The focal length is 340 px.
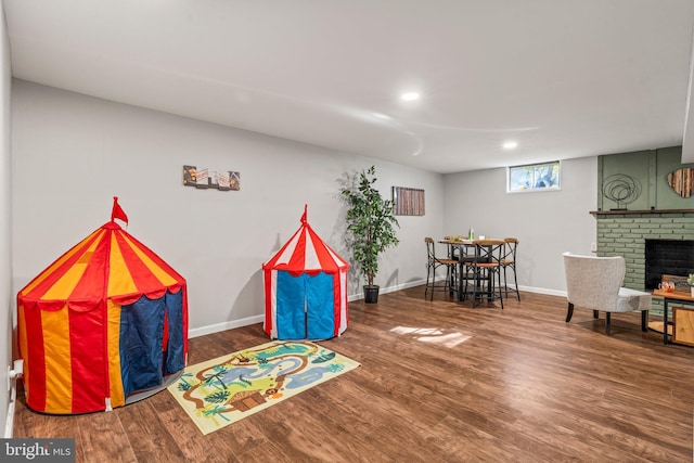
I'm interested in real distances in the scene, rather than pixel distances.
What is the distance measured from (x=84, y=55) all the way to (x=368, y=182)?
3817 millimetres

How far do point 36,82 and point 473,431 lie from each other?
13.9 feet

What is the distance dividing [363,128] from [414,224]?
3.20m

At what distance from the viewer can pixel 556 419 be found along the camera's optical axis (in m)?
2.19

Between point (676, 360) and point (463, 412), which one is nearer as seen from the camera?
point (463, 412)

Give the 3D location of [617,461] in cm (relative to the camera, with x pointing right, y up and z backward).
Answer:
(145, -123, -180)

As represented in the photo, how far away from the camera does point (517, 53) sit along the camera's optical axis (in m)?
2.27

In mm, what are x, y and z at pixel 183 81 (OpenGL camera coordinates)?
(-1329, 1219, -2732)

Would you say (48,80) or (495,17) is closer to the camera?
(495,17)

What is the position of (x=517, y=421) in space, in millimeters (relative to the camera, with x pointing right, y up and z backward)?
(1103, -1225, -2166)

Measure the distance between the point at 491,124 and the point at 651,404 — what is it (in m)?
2.89

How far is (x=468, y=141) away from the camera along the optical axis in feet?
15.1

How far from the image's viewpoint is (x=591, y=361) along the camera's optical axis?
3078 millimetres

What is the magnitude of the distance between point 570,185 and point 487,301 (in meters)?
2.49

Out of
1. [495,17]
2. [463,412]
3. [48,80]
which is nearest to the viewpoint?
[495,17]

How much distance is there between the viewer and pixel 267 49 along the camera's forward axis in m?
2.24

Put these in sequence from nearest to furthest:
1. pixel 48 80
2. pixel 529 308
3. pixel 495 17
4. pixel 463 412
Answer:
pixel 495 17
pixel 463 412
pixel 48 80
pixel 529 308

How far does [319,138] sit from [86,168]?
256 centimetres

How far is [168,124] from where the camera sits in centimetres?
351

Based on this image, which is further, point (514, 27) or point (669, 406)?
point (669, 406)

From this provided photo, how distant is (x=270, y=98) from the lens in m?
3.08

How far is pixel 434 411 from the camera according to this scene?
2.28m

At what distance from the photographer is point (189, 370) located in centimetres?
288
